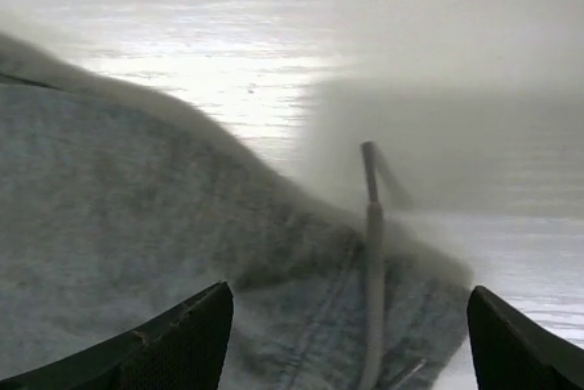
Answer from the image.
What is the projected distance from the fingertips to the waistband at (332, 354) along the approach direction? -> approx. 0.010m
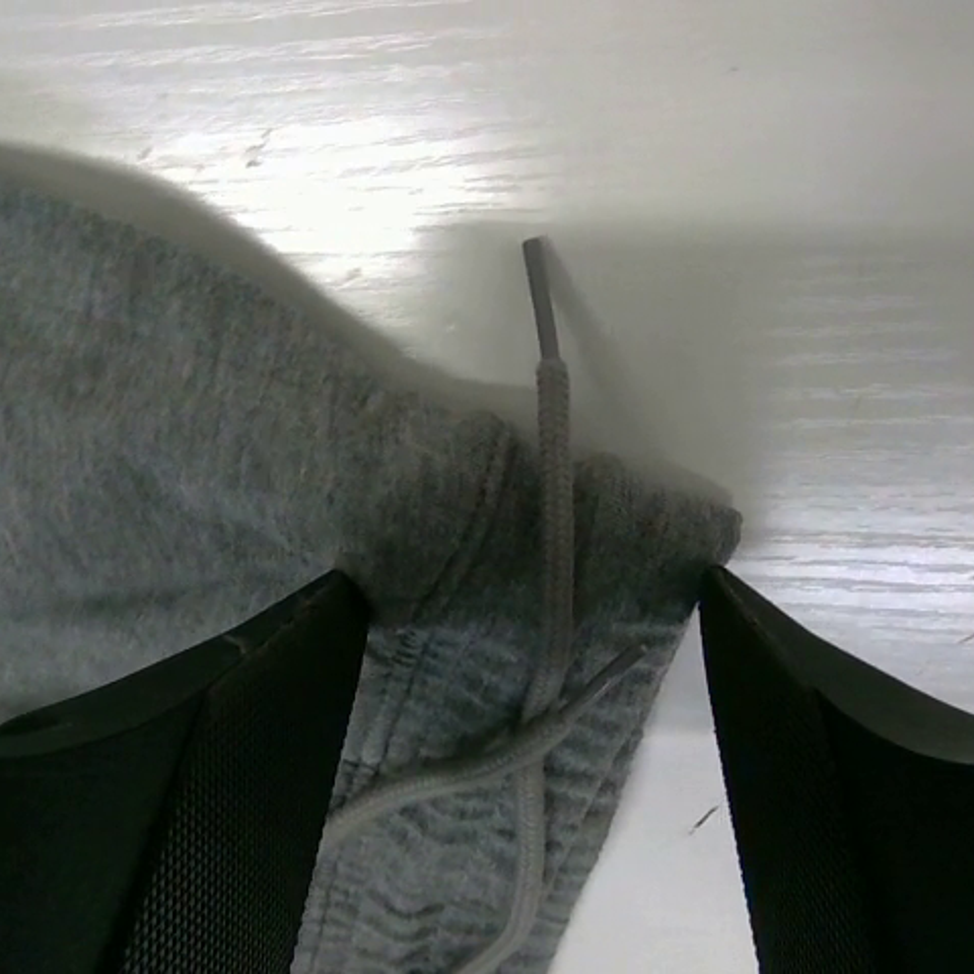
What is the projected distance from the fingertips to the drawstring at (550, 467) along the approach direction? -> approx. 0.012m
